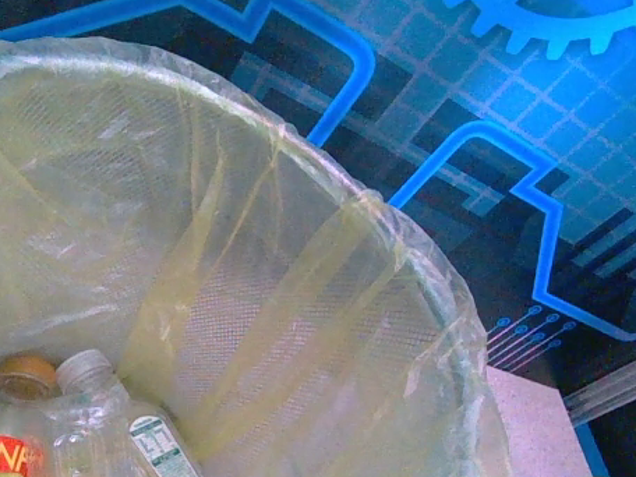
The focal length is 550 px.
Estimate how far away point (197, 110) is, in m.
0.288
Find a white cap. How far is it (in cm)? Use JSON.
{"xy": [89, 361], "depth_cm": 41.3}
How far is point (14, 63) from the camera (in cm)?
22.0
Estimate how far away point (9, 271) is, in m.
0.316
